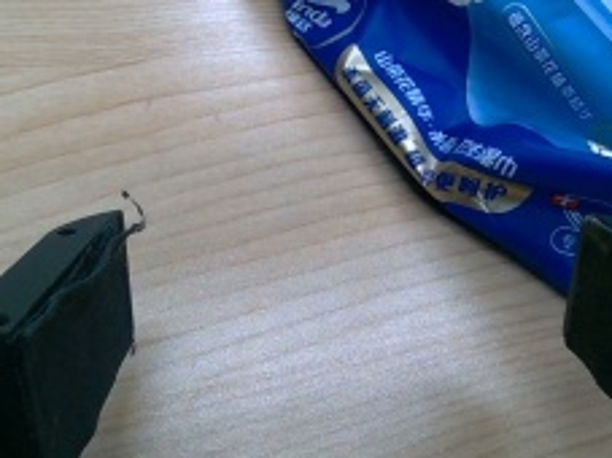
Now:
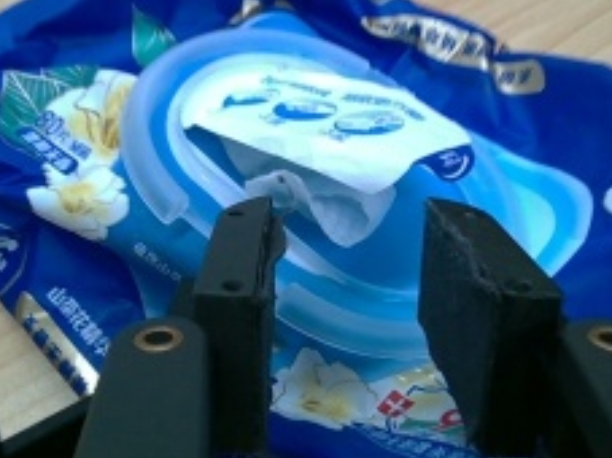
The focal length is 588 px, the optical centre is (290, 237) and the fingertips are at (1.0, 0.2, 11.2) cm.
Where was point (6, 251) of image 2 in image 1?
[334, 12]
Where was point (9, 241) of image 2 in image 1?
[344, 1]
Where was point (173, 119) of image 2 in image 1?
out of view
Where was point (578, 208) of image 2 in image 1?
out of view
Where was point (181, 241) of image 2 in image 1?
[562, 21]
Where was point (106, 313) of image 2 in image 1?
[429, 87]
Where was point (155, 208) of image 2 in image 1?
out of view
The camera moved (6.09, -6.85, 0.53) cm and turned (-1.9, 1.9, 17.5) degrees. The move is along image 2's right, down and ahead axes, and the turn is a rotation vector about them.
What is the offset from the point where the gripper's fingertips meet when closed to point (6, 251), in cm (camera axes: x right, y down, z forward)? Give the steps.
Match in image 1: (334, 12)
Lens distortion: small
Without the rotation = (334, 12) rotated by (1.9, -1.9, -17.5) degrees = (242, -10)
Shift in y = -10 - 251 = -261 px
Pixels from centre = -10 - 237 = -247 px
Depth = (focal length * move down - pixels from centre * move ahead) / shift = (588 * (-6.85) - (-247) * 0.53) / (-261) = (-4027.8 - (-130.91)) / (-261) = -3896.89 / (-261) = 14.9 cm
Right of the camera = (x - centre x) * depth / focal length = (6 - 290) * 14.9 / 588 = -7.2 cm
Down from the camera = (y - centre y) * depth / focal length = (251 - 237) * 14.9 / 588 = 0.4 cm
Offset = (right, down, depth) - fingertips = (-7.2, 0.4, 14.9) - (1.0, 0.2, 11.2) = (-8.2, 0.2, 3.7) cm
Would the fingertips close on that exact spot? no
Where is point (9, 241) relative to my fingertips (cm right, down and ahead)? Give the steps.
Match in image 1: (344, 1)
Lens distortion: small
Without the rotation = (344, 1) rotated by (1.9, -1.9, -17.5) degrees = (248, -24)
Shift in y = -24 - 241 = -265 px
Pixels from centre = -24 - 237 = -261 px
Depth = (focal length * move down - pixels from centre * move ahead) / shift = (588 * (-6.85) - (-261) * 0.53) / (-265) = (-4027.8 - (-138.33)) / (-265) = -3889.47 / (-265) = 14.7 cm
Right of the camera = (x - centre x) * depth / focal length = (9 - 290) * 14.7 / 588 = -7.0 cm
Down from the camera = (y - centre y) * depth / focal length = (241 - 237) * 14.7 / 588 = 0.1 cm
Offset = (right, down, depth) - fingertips = (-7.0, 0.1, 14.7) - (1.0, 0.2, 11.2) = (-8.0, -0.1, 3.5) cm
Would the fingertips close on that exact spot? no
